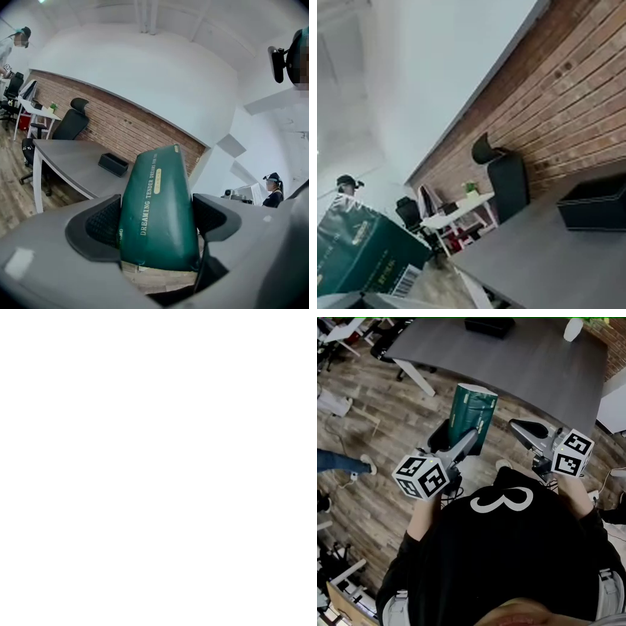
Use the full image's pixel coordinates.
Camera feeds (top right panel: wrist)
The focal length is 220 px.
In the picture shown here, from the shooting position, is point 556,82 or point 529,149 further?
point 529,149

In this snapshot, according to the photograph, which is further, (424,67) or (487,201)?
(487,201)

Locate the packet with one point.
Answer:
(355, 248)

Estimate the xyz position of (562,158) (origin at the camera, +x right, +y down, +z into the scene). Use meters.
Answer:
(0.479, 0.011, 1.233)

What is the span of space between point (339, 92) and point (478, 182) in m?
2.529

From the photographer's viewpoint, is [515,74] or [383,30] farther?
[383,30]

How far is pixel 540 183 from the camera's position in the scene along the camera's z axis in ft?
4.757

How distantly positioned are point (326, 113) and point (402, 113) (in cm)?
167.6

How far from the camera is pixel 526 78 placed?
1180 millimetres

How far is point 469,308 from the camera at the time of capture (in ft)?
5.357

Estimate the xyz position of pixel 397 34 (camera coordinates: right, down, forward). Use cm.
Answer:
(-52.3, -101.3, 168.2)

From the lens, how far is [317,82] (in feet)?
7.960

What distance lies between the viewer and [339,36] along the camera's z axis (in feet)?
6.867

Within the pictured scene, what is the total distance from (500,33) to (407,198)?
398.1 centimetres

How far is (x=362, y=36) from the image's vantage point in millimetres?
2275

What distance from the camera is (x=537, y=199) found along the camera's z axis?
1.139 meters

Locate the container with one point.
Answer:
(608, 203)

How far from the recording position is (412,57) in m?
1.713

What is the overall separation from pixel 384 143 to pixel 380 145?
1.598 feet
